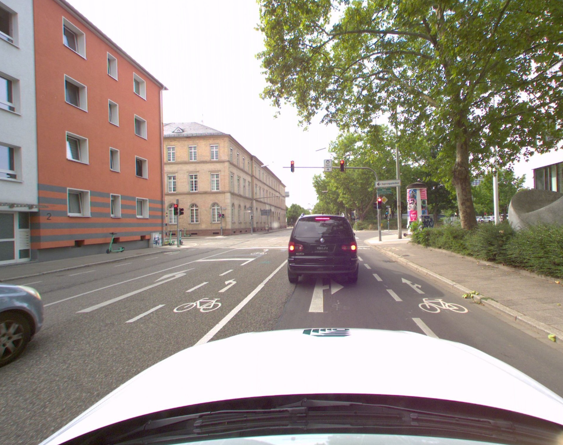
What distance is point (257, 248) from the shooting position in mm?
17712

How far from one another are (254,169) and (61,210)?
39.5m

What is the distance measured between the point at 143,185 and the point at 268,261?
548 inches

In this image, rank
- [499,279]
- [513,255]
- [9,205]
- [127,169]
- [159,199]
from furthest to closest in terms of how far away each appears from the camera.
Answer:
[159,199], [127,169], [9,205], [513,255], [499,279]

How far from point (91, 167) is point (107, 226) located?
3253 millimetres

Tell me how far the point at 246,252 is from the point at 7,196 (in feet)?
31.6

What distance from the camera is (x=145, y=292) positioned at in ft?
22.7

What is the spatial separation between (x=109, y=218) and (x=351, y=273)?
16233 millimetres

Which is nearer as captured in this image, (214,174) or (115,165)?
(115,165)

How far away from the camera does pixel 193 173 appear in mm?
40965

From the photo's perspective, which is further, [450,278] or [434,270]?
[434,270]

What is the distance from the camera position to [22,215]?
14.1 m

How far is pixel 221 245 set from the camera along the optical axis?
21.9 metres

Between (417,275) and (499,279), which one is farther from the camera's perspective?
(417,275)

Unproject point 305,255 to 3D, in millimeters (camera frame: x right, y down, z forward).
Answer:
(571, 743, 6543)

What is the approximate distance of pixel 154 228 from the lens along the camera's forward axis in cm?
2234

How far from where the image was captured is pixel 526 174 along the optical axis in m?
38.8

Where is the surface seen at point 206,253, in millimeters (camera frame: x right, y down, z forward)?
(-4000, 1692, 16398)

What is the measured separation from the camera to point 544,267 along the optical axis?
5610mm

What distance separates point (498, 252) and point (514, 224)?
1005 millimetres

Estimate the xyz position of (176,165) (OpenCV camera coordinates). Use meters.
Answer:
(-13.99, -7.69, 41.32)

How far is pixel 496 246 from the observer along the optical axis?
7.28m

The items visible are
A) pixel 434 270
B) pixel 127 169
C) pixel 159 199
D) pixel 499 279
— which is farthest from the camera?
pixel 159 199
